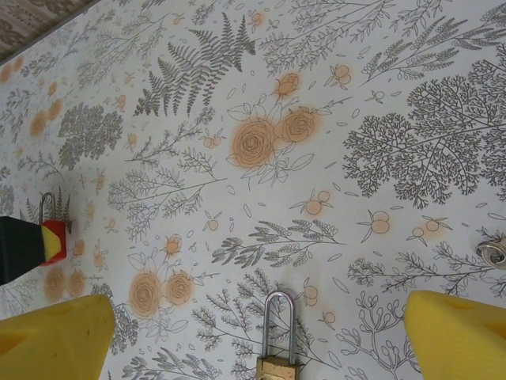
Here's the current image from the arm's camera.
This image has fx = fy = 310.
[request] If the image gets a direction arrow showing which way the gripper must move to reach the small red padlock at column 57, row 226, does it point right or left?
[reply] Left
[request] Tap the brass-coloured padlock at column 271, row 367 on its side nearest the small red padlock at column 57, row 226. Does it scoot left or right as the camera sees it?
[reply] Right
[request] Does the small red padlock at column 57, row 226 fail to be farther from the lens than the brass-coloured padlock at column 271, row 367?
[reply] No
